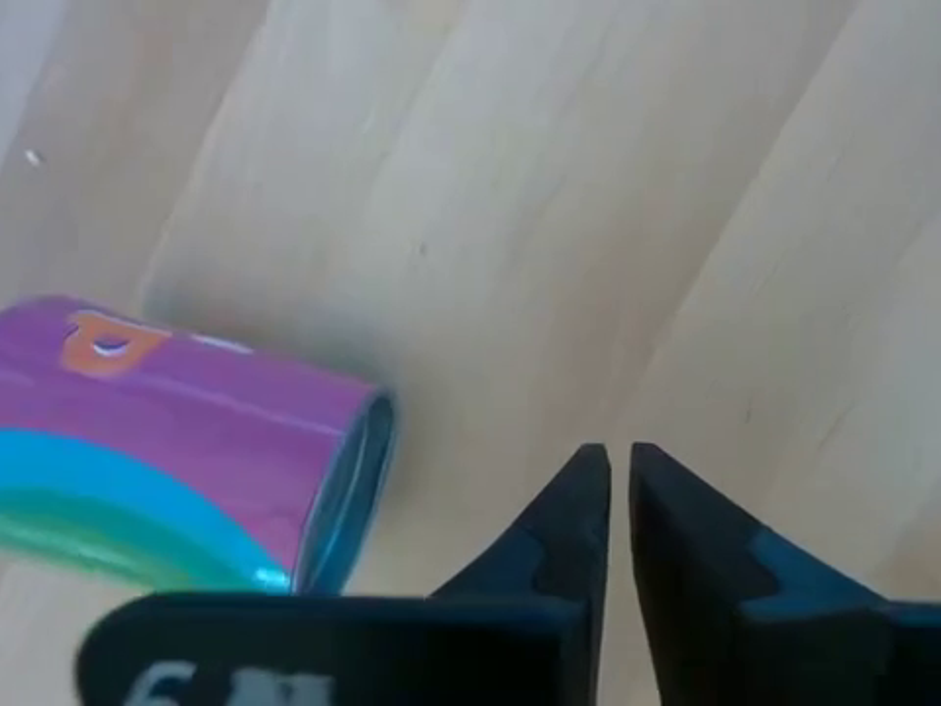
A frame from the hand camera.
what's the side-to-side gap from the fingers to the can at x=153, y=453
9.0 centimeters to the left
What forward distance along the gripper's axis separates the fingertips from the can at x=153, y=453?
1.5 centimeters
